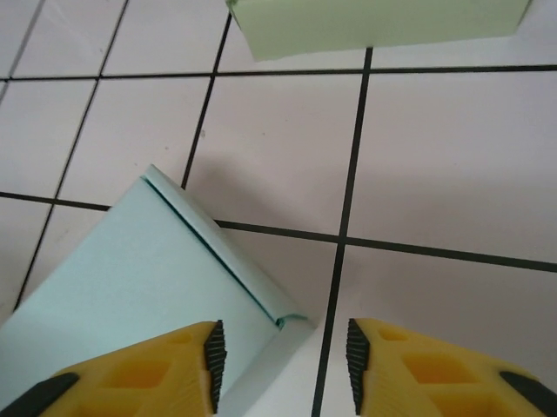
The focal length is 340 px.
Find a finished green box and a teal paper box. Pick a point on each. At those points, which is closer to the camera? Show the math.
Finished green box: at (279, 28), depth ≈ 19.5 cm
Teal paper box: at (157, 269), depth ≈ 15.1 cm
Compare the depths: 15.1 < 19.5
Closer to the camera: teal paper box
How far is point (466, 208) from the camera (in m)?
0.162
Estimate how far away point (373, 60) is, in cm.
19.8
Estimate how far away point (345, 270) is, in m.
0.169
